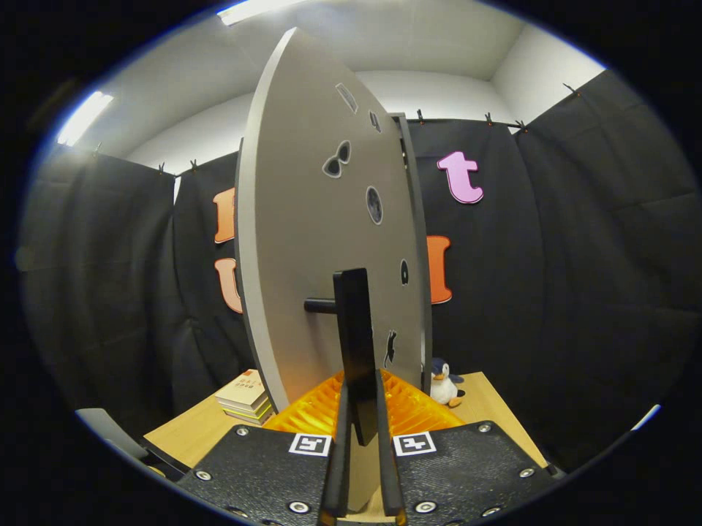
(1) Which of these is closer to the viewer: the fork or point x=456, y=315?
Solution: fork not visible
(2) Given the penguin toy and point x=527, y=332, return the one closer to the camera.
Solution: the penguin toy
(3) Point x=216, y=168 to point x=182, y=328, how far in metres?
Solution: 0.935 m
